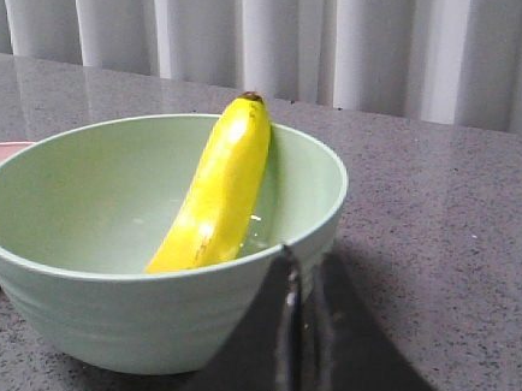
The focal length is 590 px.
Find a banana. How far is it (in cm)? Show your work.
Position in the image: (205, 236)
Opposite edges: (192, 178), (253, 208)
Apparent size = √((253 − 192)² + (208 − 178)²) = 68 px
Actual size ≈ 4.2 cm
Depth = focal length × actual size / apparent size = 590 × 4.2 / 68 = 36.4 cm
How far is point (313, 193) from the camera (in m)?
0.362
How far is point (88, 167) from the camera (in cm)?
39.1
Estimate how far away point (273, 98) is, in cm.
79.9
